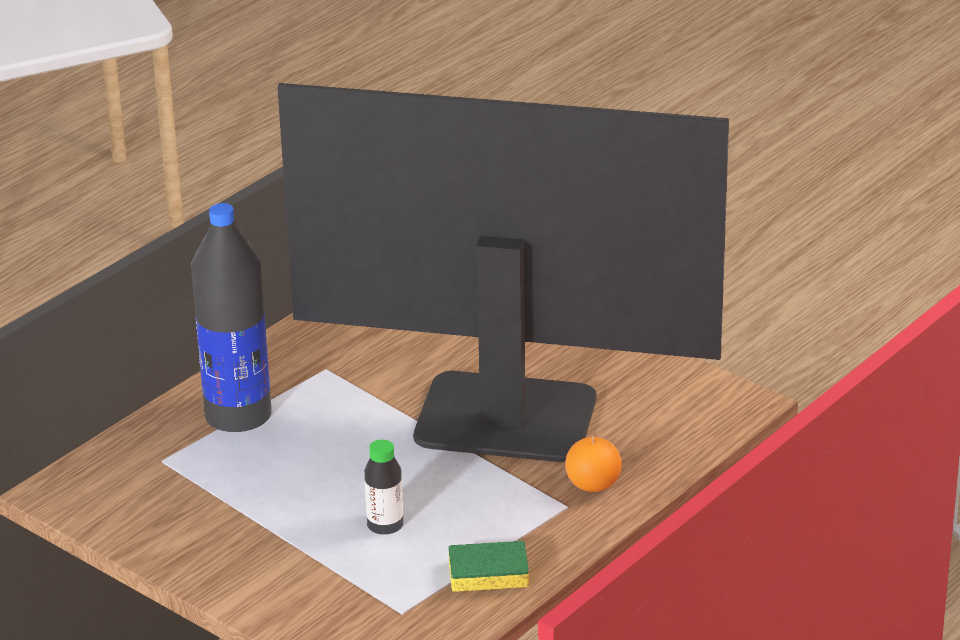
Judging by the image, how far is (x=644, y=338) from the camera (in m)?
3.454

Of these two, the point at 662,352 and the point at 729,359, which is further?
the point at 729,359

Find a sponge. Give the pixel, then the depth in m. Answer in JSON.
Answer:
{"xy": [488, 566], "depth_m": 3.269}

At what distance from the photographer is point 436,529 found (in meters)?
3.375

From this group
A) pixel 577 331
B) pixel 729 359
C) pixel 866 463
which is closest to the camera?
pixel 866 463

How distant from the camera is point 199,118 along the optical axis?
552.3 centimetres

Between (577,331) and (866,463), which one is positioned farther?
(577,331)

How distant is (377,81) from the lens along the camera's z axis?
18.503 ft

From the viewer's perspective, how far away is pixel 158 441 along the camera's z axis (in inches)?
139.65

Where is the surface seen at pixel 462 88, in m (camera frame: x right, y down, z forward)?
(-0.036, -0.474, 5.607)

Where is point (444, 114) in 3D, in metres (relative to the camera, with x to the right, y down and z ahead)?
(-0.043, -0.250, 3.334)

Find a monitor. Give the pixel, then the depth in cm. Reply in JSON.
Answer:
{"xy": [506, 242], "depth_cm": 340.2}

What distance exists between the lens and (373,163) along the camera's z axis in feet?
11.129

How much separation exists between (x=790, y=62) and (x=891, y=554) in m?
2.417

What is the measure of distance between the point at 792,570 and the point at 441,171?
65.5cm

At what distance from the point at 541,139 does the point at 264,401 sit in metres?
0.534

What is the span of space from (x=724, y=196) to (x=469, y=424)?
47.7 centimetres

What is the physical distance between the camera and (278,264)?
155.61 inches

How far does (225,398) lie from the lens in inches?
138.91
